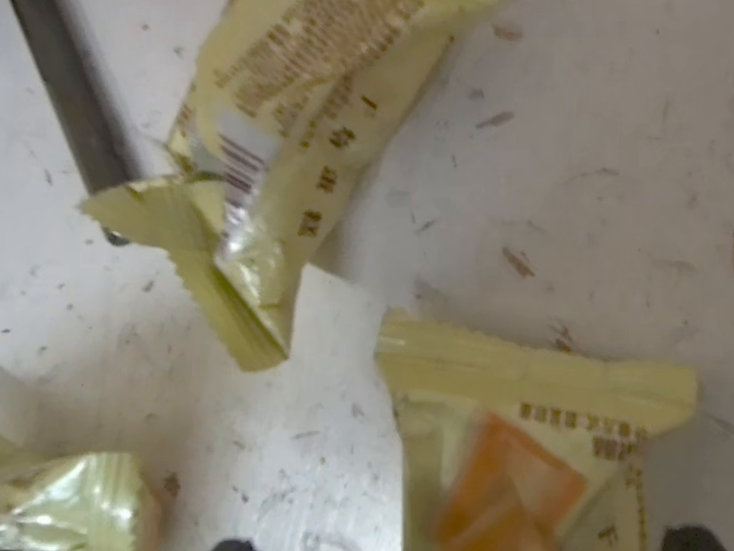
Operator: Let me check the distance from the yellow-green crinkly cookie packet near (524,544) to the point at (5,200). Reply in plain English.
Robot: The estimated distance from the point at (5,200) to the yellow-green crinkly cookie packet near (524,544) is 13.9 cm.
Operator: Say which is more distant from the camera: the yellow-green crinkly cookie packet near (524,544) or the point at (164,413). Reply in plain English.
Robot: Of the yellow-green crinkly cookie packet near (524,544) and the point at (164,413), the one with the larger depth is the point at (164,413).
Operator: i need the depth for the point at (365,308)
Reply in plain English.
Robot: The point at (365,308) has a depth from the camera of 13.4 cm.
